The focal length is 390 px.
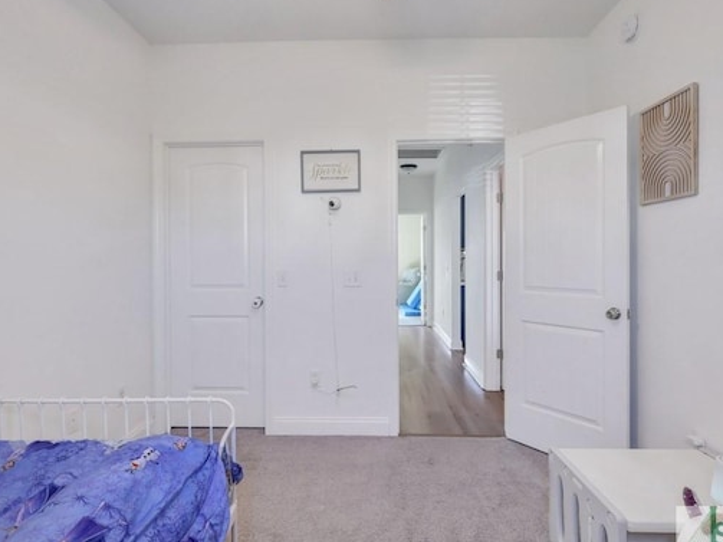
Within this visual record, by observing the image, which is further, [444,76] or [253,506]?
[444,76]

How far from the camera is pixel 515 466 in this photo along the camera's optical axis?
2313 millimetres

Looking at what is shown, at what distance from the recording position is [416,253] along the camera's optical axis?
9.02 metres

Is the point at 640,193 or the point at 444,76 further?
the point at 444,76

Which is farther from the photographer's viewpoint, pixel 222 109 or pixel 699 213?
pixel 222 109

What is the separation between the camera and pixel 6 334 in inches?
66.1

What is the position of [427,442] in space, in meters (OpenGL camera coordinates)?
(0.44, -1.12, -2.61)

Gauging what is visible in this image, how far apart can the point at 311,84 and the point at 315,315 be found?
5.21ft

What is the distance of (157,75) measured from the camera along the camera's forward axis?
2711mm

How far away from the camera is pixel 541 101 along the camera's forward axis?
2.61 meters

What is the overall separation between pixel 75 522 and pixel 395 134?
246 cm

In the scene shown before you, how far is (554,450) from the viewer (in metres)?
1.65

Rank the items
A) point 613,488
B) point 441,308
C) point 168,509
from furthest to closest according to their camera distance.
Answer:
point 441,308, point 613,488, point 168,509

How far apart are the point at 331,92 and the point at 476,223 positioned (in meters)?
2.07

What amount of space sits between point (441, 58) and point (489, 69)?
33 cm

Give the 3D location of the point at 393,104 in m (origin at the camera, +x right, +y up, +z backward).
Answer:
(0.22, 1.13, -2.64)

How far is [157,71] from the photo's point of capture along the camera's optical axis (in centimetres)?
271

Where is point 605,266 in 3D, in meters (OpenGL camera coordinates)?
(1.35, 0.03, -2.16)

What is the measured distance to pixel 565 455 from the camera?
5.22 ft

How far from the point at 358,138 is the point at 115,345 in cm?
200

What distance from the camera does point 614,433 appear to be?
217cm

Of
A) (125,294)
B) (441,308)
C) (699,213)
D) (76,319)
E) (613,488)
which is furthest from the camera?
(441,308)

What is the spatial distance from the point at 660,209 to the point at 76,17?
10.4 feet
